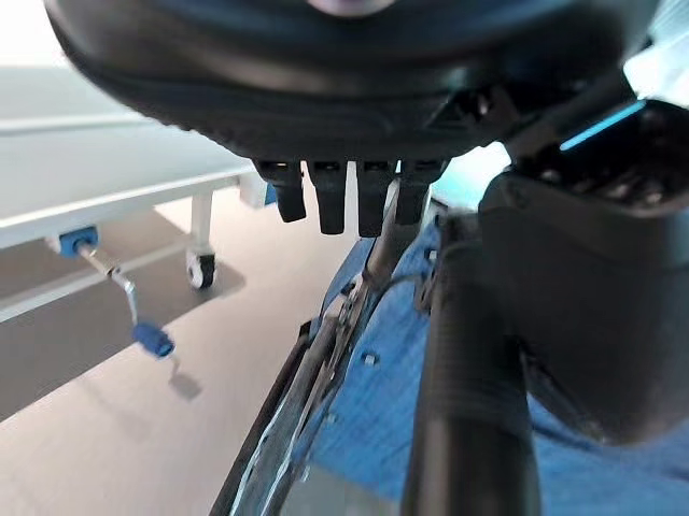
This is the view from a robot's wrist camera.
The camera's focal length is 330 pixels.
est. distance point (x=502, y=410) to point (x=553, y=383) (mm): 13
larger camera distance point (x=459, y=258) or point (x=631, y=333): point (x=459, y=258)
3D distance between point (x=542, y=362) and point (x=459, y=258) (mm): 43
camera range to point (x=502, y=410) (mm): 68
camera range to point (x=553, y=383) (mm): 69
